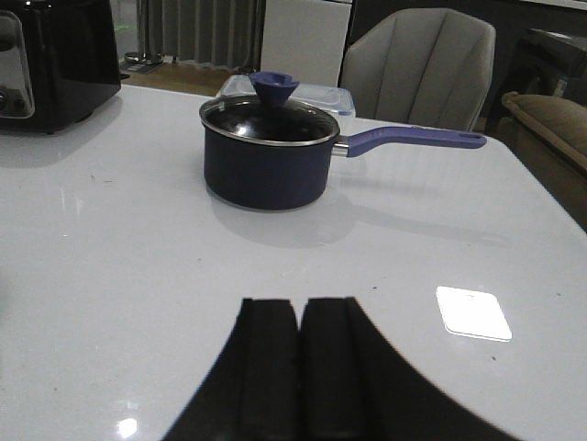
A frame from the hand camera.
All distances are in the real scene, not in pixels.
(1) distance from the spot at pixel 132,390 to the spot at pixel 357,83?
Solution: 137.8cm
(2) Looking from the camera, how much further away is the spot at pixel 49,55 than the spot at pixel 220,293?
Solution: 18.5cm
(3) I'm checking: the spot at pixel 214,136 further than 30cm from the camera?
Solution: yes
(4) In the actual world, the spot at pixel 220,293 is how far from the spot at pixel 214,136?
Solution: 19.6cm
